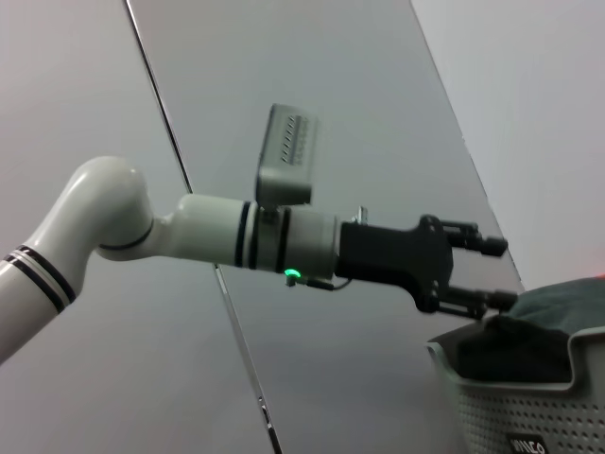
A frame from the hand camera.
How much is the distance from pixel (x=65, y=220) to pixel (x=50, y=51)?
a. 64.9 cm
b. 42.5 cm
b. 42.5 cm
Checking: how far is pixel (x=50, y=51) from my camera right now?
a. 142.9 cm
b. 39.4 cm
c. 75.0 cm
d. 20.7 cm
c. 75.0 cm
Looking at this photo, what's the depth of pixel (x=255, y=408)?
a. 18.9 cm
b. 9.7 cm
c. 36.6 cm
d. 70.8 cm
d. 70.8 cm
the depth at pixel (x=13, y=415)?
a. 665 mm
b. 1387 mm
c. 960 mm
a. 665 mm
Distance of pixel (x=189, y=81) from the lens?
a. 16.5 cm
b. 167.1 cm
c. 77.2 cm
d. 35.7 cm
c. 77.2 cm
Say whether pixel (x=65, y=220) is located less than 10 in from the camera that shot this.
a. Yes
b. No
b. No
